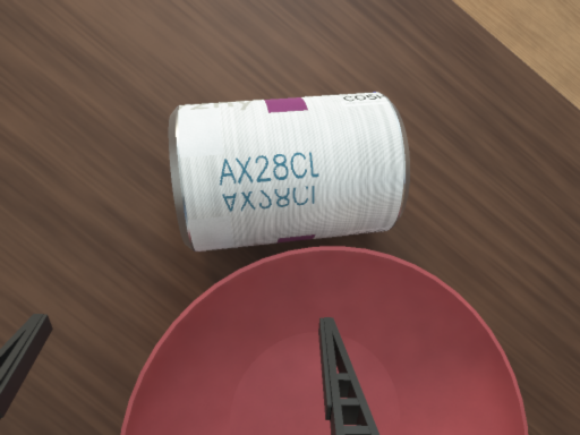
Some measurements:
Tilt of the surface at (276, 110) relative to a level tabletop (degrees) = 42
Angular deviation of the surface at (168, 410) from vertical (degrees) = 48
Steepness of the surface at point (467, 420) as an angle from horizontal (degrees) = 41
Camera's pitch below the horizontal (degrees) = 81
